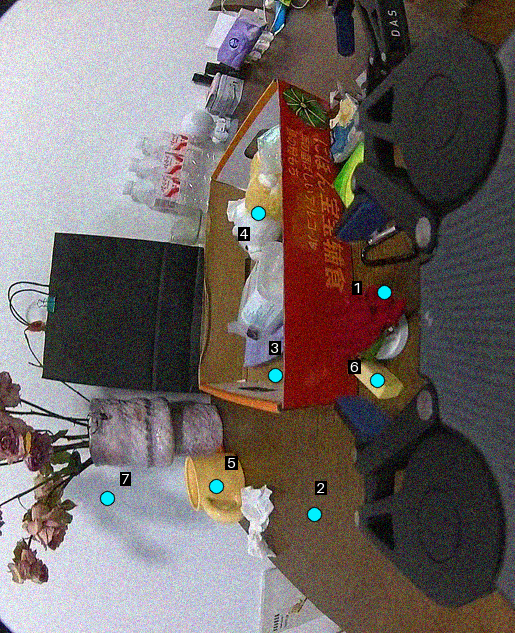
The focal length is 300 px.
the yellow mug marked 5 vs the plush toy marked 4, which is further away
The yellow mug
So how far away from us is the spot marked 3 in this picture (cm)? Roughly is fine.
35 cm
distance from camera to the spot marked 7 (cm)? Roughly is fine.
49 cm
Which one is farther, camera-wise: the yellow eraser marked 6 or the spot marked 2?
The spot marked 2
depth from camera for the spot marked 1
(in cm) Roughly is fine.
17 cm
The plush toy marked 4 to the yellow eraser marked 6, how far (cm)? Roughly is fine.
22 cm
